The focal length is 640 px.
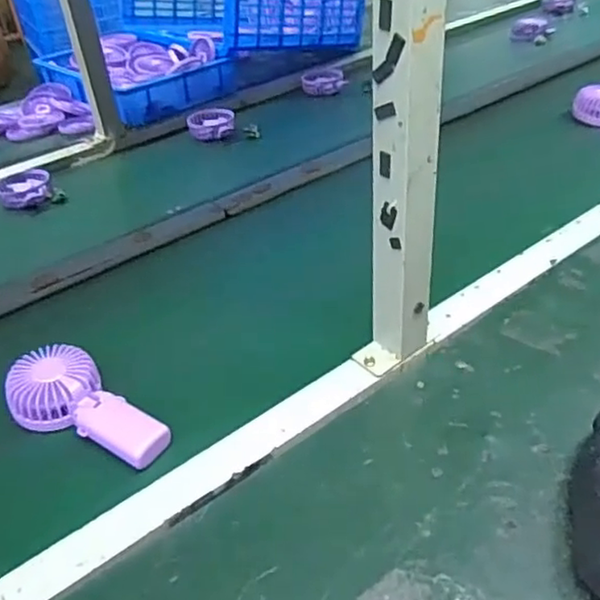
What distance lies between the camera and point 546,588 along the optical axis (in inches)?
18.51

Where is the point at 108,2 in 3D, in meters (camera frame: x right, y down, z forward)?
(-0.521, -0.808, 1.691)

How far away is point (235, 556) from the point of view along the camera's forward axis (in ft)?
1.668

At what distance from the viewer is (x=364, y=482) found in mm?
551

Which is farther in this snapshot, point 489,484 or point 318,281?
point 318,281

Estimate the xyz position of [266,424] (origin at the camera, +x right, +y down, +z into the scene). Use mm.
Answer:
(-31, 116, 601)

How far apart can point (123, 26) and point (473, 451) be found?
1.585 m

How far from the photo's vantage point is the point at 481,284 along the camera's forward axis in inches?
29.91

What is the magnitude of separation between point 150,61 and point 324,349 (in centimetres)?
100.4

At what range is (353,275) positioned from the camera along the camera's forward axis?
0.829 metres

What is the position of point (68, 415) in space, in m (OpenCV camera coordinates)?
(-0.231, 0.115, 0.636)

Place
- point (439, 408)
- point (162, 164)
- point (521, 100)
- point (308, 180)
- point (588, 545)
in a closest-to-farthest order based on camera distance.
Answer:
point (588, 545) < point (439, 408) < point (308, 180) < point (162, 164) < point (521, 100)

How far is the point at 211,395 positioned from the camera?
2.447 ft

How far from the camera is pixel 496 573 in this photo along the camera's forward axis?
0.482 meters

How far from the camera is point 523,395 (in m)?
0.623

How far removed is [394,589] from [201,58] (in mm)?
1218

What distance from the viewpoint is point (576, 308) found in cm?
72.6

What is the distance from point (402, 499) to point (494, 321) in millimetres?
267

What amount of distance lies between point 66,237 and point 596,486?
2.689 ft

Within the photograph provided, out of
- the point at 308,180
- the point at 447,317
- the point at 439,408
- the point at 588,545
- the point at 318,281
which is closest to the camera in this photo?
the point at 588,545

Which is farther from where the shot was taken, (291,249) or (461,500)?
(291,249)

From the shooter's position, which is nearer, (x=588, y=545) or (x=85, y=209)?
(x=588, y=545)

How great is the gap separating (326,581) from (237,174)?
2.719 ft
